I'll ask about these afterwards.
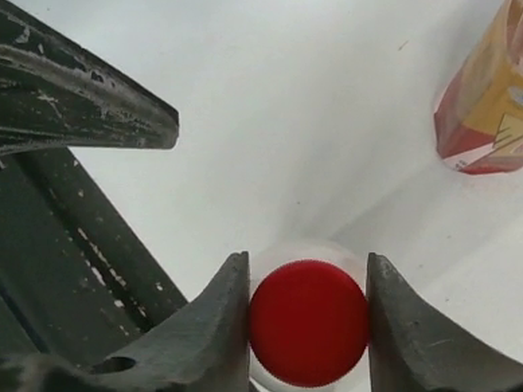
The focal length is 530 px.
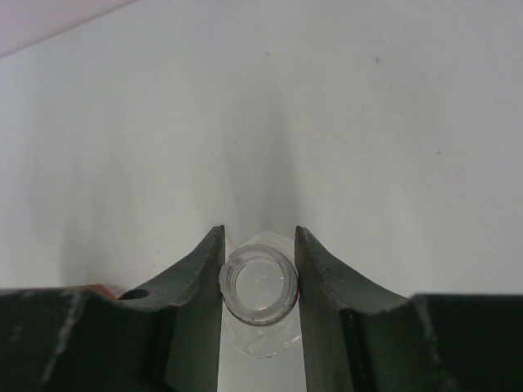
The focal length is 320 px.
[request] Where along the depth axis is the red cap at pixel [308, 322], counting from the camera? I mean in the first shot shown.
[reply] Roughly 5.0 inches
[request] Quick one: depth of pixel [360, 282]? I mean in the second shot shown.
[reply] Roughly 3.4 inches
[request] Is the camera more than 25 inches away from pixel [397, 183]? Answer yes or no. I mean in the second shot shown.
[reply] No
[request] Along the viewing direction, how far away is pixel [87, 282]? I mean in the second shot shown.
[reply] Roughly 15.9 inches
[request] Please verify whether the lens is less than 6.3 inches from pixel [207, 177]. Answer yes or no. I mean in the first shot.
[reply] No
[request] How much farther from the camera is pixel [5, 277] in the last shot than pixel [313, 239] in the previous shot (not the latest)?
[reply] 3.2 inches
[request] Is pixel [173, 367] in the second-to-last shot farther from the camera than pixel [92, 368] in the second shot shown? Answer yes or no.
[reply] Yes
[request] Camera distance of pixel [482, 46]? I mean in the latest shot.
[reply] Roughly 13.3 inches
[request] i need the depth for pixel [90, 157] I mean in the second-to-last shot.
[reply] Roughly 15.5 inches
